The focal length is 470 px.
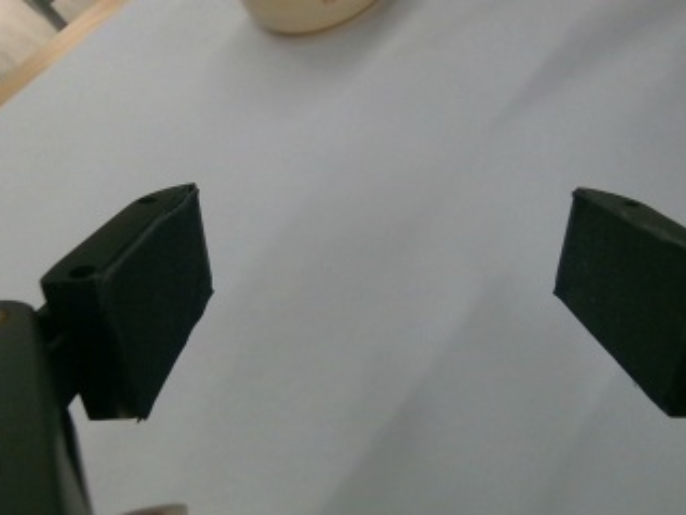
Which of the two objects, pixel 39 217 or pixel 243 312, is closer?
pixel 243 312

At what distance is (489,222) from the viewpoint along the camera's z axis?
18.4 centimetres

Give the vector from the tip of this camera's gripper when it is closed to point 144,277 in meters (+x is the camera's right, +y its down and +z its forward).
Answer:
(-0.042, 0.008, -0.027)

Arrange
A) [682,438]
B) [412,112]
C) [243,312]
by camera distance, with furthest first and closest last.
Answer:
[412,112], [243,312], [682,438]

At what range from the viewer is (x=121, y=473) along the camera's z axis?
183 millimetres

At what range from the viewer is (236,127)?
262 mm

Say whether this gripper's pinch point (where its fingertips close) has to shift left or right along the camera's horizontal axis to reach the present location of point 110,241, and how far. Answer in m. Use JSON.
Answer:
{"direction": "left", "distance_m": 0.047}

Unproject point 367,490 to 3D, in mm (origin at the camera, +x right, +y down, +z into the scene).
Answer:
(8, 76, 151)

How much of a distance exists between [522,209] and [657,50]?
9.9 centimetres

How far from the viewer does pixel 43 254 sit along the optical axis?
263 mm

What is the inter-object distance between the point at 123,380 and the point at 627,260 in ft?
0.29

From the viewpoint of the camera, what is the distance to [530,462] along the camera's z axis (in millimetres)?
140

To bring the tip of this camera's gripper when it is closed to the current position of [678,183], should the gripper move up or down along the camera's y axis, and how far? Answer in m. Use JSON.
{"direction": "up", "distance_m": 0.023}

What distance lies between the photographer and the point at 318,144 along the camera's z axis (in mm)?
235

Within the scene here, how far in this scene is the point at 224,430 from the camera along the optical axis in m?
0.18

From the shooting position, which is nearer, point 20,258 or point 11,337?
point 11,337

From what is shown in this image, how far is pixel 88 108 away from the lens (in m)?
0.32

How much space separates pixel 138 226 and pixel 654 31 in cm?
23.4

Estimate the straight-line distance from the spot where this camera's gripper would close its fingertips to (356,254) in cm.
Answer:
8.9

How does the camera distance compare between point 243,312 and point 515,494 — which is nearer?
point 515,494

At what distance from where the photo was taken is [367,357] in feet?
0.57

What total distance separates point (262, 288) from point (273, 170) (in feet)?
0.22

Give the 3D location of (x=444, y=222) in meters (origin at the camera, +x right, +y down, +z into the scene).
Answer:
(0.042, -0.015, 0.191)

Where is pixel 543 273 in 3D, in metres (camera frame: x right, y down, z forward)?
(0.073, 0.006, 0.167)

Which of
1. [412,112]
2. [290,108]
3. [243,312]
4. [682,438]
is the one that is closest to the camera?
[682,438]

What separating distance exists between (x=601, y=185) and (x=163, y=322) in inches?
6.52

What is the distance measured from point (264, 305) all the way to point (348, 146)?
3.45 inches
